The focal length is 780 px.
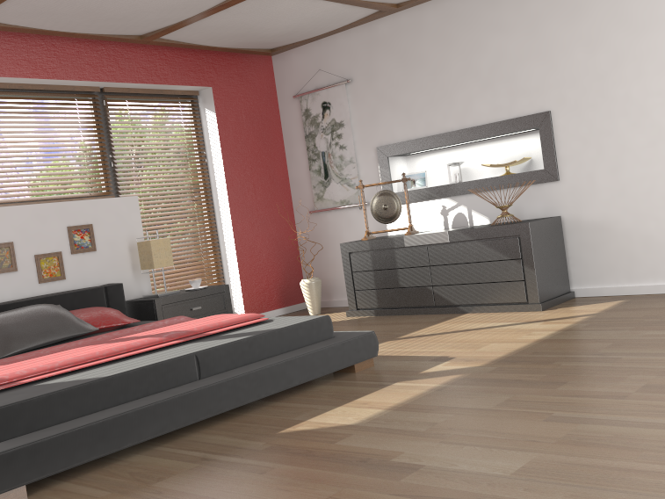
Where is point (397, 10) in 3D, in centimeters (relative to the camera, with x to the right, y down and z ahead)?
(51, -188, 613)

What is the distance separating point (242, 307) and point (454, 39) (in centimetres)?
289

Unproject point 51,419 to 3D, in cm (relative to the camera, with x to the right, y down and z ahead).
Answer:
(-106, 64, 293)

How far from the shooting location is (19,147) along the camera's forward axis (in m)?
5.63

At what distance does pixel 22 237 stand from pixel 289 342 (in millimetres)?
2422

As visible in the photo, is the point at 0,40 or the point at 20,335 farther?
the point at 0,40

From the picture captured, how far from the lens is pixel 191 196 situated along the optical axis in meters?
6.75

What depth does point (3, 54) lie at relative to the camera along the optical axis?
17.8 ft

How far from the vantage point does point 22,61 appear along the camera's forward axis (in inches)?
217

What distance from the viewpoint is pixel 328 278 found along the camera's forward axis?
23.8 feet

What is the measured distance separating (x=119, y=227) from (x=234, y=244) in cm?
123

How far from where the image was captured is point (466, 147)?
643cm

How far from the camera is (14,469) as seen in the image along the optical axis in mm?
2651

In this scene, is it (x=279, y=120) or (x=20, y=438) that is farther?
(x=279, y=120)

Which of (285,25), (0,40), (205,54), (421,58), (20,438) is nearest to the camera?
(20,438)

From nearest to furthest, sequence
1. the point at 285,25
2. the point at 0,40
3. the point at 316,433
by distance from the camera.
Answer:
1. the point at 316,433
2. the point at 0,40
3. the point at 285,25

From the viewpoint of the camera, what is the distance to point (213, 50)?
6.59 m

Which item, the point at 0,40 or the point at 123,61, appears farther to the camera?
the point at 123,61

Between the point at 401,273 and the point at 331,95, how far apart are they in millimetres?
1904

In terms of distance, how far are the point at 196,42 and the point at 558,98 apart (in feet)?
9.36

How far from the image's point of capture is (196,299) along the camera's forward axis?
19.1 ft

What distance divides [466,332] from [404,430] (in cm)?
203

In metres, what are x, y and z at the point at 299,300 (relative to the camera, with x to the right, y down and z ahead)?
(-0.31, 0.49, 7.42)
